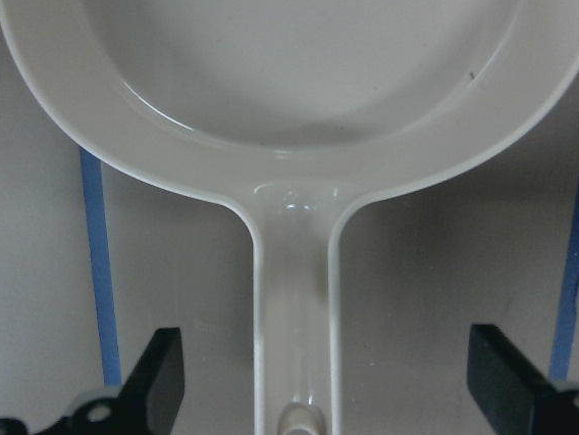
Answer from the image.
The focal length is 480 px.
Depth to pixel 420,124, please.

Around 215 mm.

How far away from the viewer does pixel 182,48 sit?

Looks like 213 mm.

Tell me which of pixel 494,382 and pixel 545,128 is more distant from the lens.

That would be pixel 545,128.

What depth does the camera see pixel 3,86 at?

It's roughly 225 mm from the lens.

If I'm looking through this camera, how far away is pixel 162,162?

Roughly 192 mm.

How far is pixel 277,188 from me, looking through this camera?

It's roughly 186 mm from the lens.

In three-dimensional space, how far apart are pixel 494,382 and pixel 545,128?

approx 143 mm

